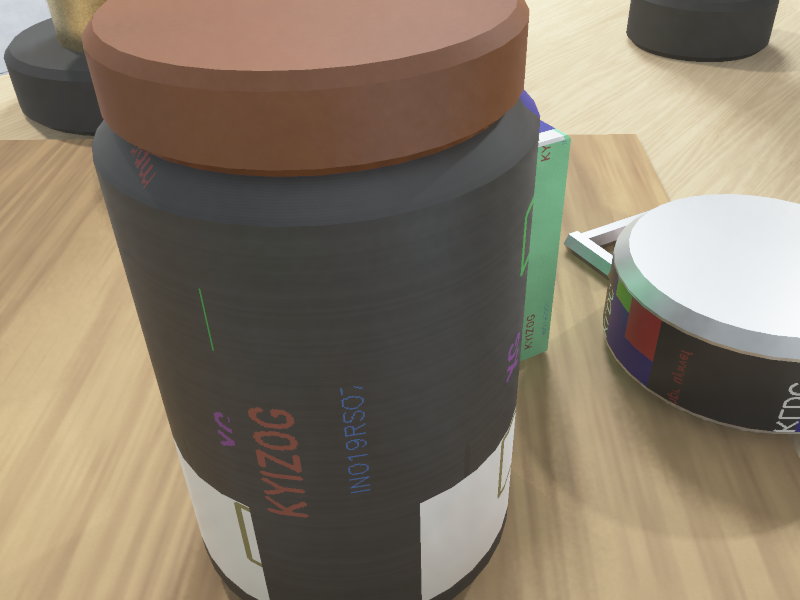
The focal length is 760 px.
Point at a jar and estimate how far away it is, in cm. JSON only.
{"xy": [327, 274], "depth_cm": 11.0}
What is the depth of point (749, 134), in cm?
38.3
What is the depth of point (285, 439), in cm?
13.1
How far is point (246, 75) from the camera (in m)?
0.098
